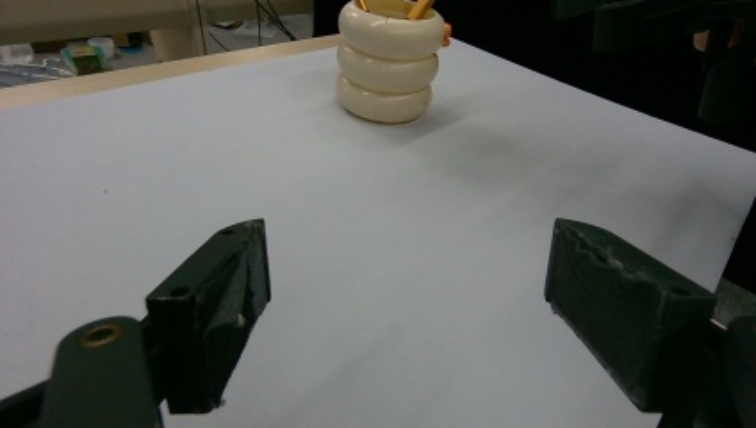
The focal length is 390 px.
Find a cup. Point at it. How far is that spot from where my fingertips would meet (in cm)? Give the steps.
Where the fingertips would meet: at (411, 240), depth ≈ 11.4 cm
Cup: at (387, 56), depth ≈ 34.7 cm
Ahead = object depth - fingertip depth = 34.7 - 11.4 = 23.3 cm
Right of the fingertips ≈ -0.1 cm
Down from the fingertips ≈ -15.0 cm
Straight-line distance = sqrt(ahead^2 + right^2 + down^2) = sqrt(23.3^2 + (-0.1)^2 + (-15.0)^2) = 27.7 cm
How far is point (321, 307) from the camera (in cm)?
22.4
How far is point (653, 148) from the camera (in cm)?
42.8
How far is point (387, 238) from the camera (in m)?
0.274
